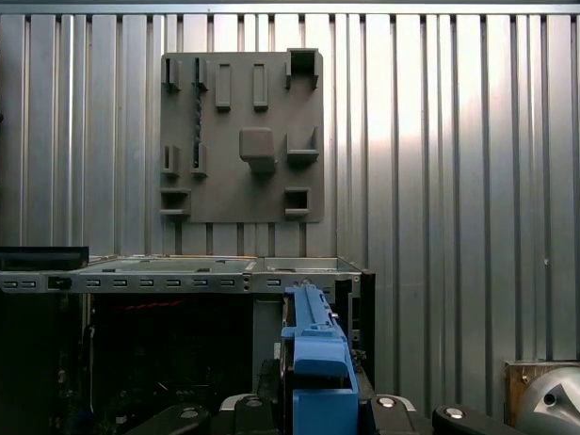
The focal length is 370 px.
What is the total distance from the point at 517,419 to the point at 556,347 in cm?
10.5

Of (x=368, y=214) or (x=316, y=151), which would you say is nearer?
(x=316, y=151)

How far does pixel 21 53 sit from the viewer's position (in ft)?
1.566

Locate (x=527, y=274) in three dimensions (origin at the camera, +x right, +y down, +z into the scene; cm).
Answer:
(30.6, 7.3, 47.5)

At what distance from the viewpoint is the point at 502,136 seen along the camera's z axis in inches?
18.90

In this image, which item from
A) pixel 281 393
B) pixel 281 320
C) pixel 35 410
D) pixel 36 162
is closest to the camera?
pixel 281 393

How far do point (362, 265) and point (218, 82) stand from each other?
29.2cm

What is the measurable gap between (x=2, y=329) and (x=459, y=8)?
0.642 m

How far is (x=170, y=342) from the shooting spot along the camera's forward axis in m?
0.452

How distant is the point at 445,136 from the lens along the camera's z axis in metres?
0.479

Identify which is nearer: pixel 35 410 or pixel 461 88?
pixel 35 410

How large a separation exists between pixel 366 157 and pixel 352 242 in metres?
0.110

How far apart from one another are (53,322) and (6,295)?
0.329 ft

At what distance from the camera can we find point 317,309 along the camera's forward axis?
0.555 feet

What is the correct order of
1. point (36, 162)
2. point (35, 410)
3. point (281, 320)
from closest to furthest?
point (281, 320) → point (35, 410) → point (36, 162)

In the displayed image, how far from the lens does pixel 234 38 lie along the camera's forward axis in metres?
0.480

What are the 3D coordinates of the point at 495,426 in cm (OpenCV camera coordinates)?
(5.5, 5.6, 9.7)

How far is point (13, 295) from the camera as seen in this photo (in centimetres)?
37.3

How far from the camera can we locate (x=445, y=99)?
48.1 centimetres

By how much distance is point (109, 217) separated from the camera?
1.552 feet

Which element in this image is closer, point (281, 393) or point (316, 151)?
point (281, 393)

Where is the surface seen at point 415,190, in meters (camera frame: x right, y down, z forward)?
(0.161, -0.034, 0.477)

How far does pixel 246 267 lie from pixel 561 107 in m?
0.460
